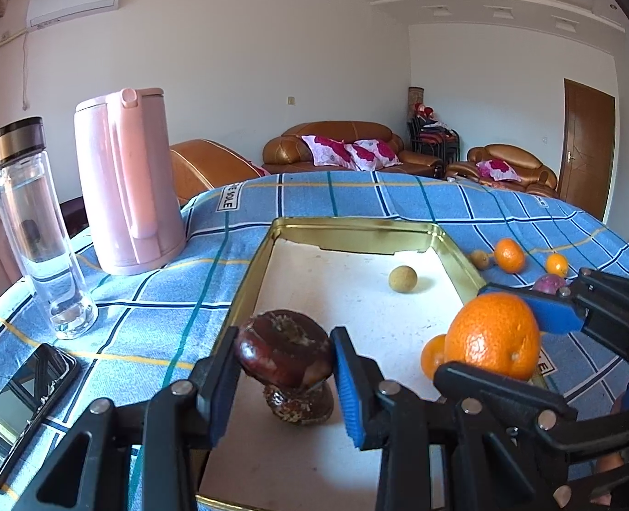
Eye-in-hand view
### what is distance of the longan at column 403, row 278 to the camera
No need to be exact.
255 millimetres.

### What distance is the gold-rimmed tray at column 358, row 224 from the camera at? No need to be exact.
316 millimetres.

### Work out how far the pink kettle at column 129, row 184 is from the camera's viewpoint. No need to be exact.
218 millimetres.

